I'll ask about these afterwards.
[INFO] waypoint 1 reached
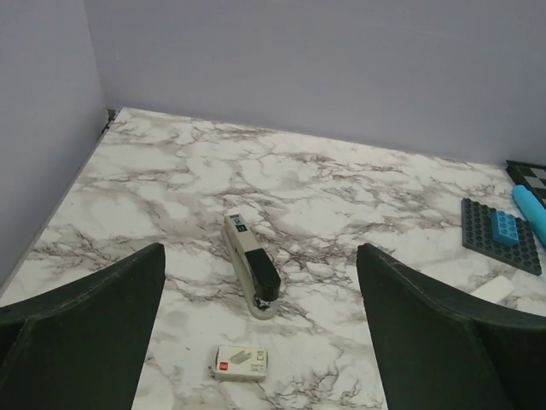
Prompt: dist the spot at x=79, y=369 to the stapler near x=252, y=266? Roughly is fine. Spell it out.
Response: three hundred nineteen millimetres

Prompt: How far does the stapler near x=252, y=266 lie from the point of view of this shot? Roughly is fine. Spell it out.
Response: four hundred millimetres

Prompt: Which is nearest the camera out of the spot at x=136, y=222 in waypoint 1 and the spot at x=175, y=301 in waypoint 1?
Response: the spot at x=175, y=301 in waypoint 1

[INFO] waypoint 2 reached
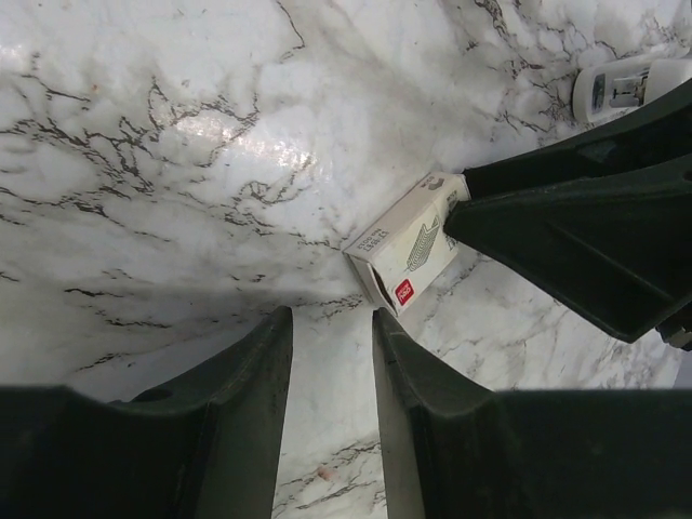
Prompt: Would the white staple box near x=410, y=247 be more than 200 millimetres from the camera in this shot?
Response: no

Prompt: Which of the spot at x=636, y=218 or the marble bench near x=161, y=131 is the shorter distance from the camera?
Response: the marble bench near x=161, y=131

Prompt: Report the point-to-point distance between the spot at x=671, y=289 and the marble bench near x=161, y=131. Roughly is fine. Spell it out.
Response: one hundred sixty-eight millimetres

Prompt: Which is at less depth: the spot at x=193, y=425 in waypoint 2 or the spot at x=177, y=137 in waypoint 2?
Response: the spot at x=193, y=425 in waypoint 2

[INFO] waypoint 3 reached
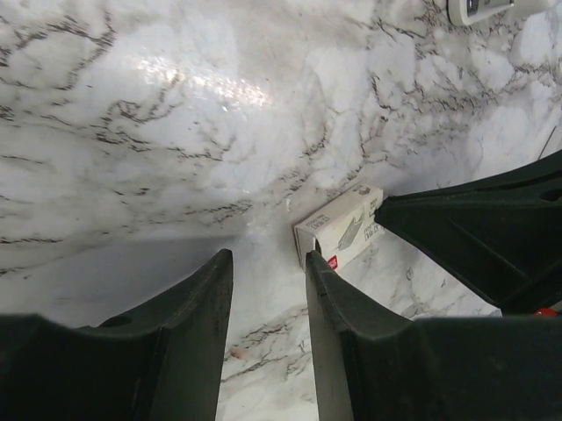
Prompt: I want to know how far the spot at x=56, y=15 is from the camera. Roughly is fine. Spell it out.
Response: ninety-seven millimetres

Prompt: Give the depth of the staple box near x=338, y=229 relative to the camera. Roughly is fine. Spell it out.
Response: one hundred seventy-six millimetres

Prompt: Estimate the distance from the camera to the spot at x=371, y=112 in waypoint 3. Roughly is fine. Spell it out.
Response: one hundred ninety millimetres

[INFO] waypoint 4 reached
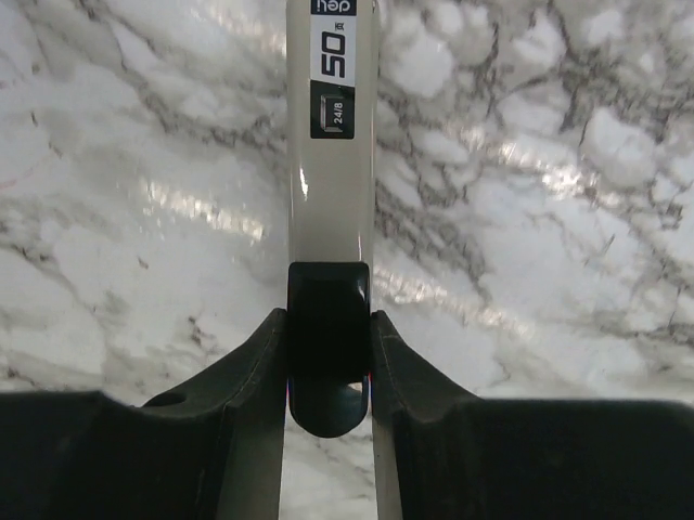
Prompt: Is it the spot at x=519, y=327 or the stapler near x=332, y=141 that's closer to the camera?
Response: the stapler near x=332, y=141

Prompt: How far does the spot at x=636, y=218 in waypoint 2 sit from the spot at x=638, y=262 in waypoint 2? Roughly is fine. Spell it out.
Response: seventeen millimetres

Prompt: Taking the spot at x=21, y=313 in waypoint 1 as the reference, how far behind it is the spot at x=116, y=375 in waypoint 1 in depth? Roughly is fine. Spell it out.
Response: twenty-eight millimetres

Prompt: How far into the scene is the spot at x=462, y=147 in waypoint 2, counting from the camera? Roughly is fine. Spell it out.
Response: one hundred eighty-nine millimetres

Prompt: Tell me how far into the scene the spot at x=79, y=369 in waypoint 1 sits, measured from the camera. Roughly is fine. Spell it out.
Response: eighty-three millimetres

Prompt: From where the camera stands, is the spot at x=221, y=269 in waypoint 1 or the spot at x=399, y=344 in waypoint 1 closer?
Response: the spot at x=399, y=344 in waypoint 1

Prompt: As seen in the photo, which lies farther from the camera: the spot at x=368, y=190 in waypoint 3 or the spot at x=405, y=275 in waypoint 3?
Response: the spot at x=405, y=275 in waypoint 3

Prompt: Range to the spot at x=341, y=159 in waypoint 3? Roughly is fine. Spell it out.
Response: one hundred eighty-six millimetres

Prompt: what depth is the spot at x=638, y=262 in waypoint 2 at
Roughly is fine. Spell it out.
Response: one hundred forty-six millimetres

